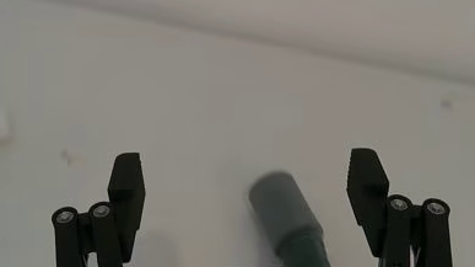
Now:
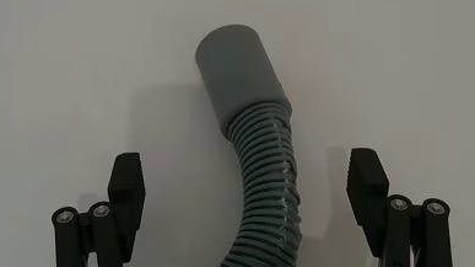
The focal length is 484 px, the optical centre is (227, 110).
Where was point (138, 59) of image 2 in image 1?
[198, 194]
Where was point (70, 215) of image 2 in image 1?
on the gripper
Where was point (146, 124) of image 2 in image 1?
[212, 246]
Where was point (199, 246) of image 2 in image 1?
out of view
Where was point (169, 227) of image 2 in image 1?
out of view
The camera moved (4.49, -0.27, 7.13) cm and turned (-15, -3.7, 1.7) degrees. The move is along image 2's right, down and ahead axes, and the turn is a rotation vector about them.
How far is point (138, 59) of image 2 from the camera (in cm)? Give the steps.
Match in image 1: (198, 194)
Lens distortion: small
Without the rotation = (198, 194) rotated by (15, 3.7, -1.7) degrees = (230, 67)
Shift in x = 230 - 138 = 92 px
Pixels from centre = 230 - 227 = 3 px
Depth = (focal length * move right - pixels from centre * move ahead) / shift = (484 * 4.49 - 3 * 7.13) / 92 = (2173.16 - 21.39) / 92 = 2151.77 / 92 = 23.4 cm
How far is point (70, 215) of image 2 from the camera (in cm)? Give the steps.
Match in image 1: it moves with the camera, so can't triangulate
Depth by eye ~ 15.0 cm
